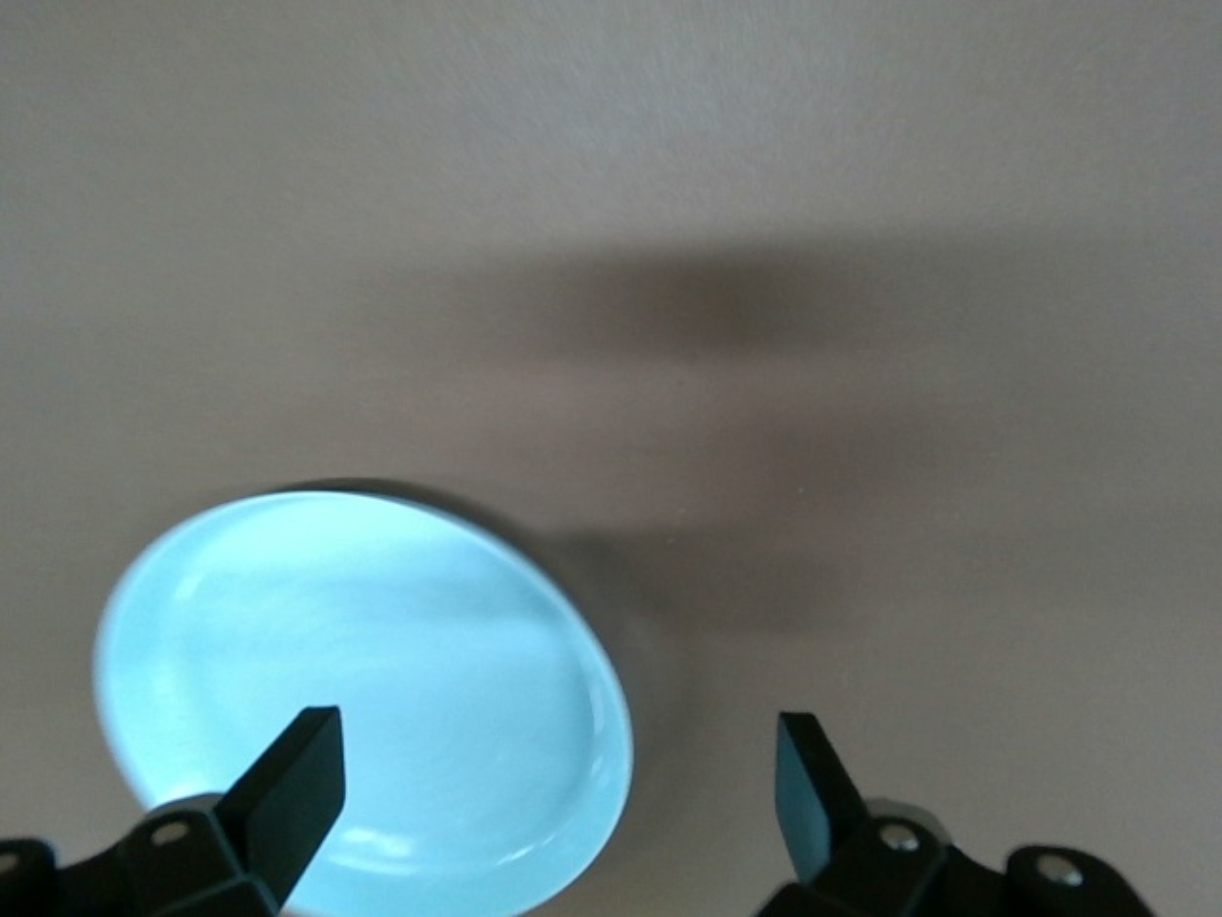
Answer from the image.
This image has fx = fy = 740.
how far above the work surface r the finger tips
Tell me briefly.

The tips are 8.8cm up.

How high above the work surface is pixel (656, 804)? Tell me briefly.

Its height is 0.0cm.

